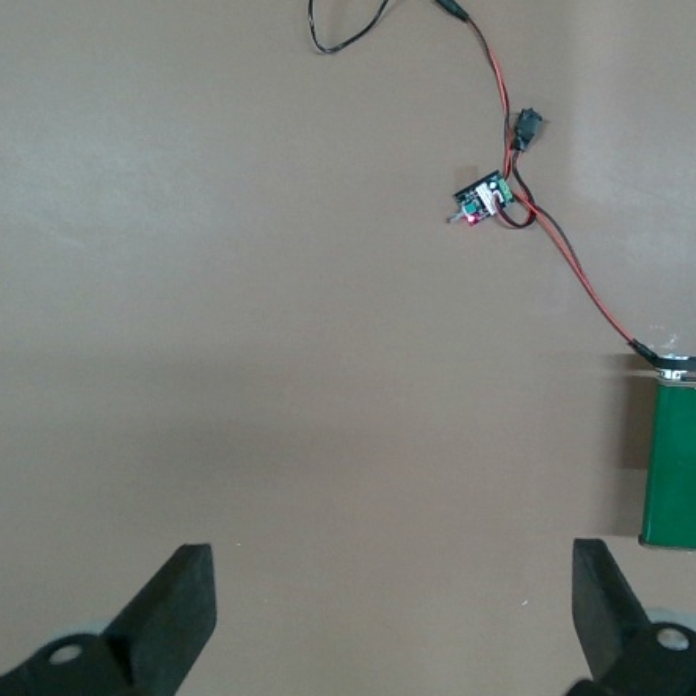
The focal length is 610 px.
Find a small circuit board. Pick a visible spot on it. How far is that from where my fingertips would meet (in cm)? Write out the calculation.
Where the fingertips would meet: pixel (397, 556), depth ≈ 16.4 cm
Small circuit board: pixel (478, 201), depth ≈ 58.9 cm
Ahead = object depth - fingertip depth = 58.9 - 16.4 = 42.5 cm
Right of the fingertips ≈ 5.2 cm
Down from the fingertips ≈ -18.2 cm
Straight-line distance = sqrt(ahead^2 + right^2 + down^2) = sqrt(42.5^2 + 5.2^2 + (-18.2)^2) = 46.5 cm
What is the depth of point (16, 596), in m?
0.637
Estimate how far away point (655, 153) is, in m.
0.592
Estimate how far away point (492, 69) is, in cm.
58.5
